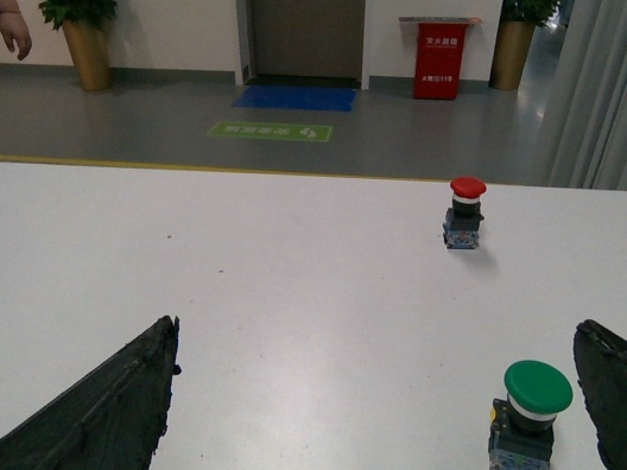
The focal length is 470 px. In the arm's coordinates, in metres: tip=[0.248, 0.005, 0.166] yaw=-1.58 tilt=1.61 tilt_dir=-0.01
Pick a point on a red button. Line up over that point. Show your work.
Red button: at (467, 211)
Spot straight below the gripper: below the image
Gap right in the image ≈ 0.132 m
Gap up in the image ≈ 0.373 m
Image right, in the arm's axes = (cos(yaw), sin(yaw)) = (cos(-1.58), sin(-1.58)) = (-0.009, -1.000)
Image up, in the arm's axes = (-sin(yaw), cos(yaw)) = (1.000, -0.009)
Move = gap right · image right + gap up · image up = 0.132 · (-0.009, -1.000) + 0.373 · (1.000, -0.009) = (0.372, -0.135) m
Target = tip + move = (0.248, 0.005) + (0.372, -0.135) = (0.620, -0.130) m
Length of the move = √(0.372² + (-0.135)²) = 0.396 m
Lined up before moving (within 0.02 m)? 0.396 ≥ 0.02, so no
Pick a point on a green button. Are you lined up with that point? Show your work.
Green button: at (533, 418)
Spot straight below the gripper: below the image
Gap right in the image ≈ 0.095 m
Gap up in the image ≈ 0.094 m
Image right, in the arm's axes = (cos(yaw), sin(yaw)) = (cos(-1.58), sin(-1.58)) = (-0.009, -1.000)
Image up, in the arm's axes = (-sin(yaw), cos(yaw)) = (1.000, -0.009)
Move = gap right · image right + gap up · image up = 0.095 · (-0.009, -1.000) + 0.094 · (1.000, -0.009) = (0.093, -0.096) m
Target = tip + move = (0.248, 0.005) + (0.093, -0.096) = (0.341, -0.091) m
Length of the move = √(0.093² + (-0.096)²) = 0.134 m
Lined up (within 0.02 m)? 0.134 ≥ 0.02, so no
